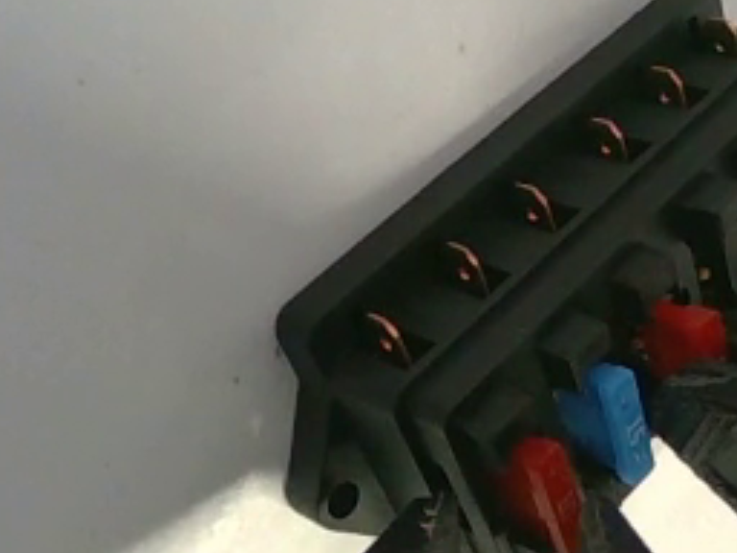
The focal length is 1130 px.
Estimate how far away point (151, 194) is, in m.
0.131
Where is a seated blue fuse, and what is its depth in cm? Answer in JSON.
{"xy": [606, 419], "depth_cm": 14.9}
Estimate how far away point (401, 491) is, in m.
0.156
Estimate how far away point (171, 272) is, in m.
0.136
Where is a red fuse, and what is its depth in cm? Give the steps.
Location: (542, 491)
Edges: (499, 495), (580, 495)
Size in the image = 580 - 499 = 81 px
Physical size ≈ 1.0 cm
Depth = focal length · physical size / size in the image = 1130 · 1.0 / 81 = 14.0 cm
